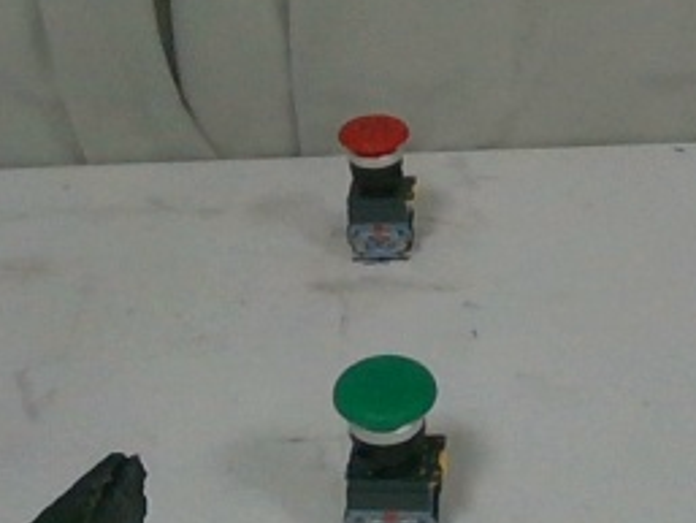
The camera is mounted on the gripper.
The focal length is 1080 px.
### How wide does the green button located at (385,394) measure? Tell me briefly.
Something like 0.036 meters.

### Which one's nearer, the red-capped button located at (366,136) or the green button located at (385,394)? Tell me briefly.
It looks like the green button is nearer.

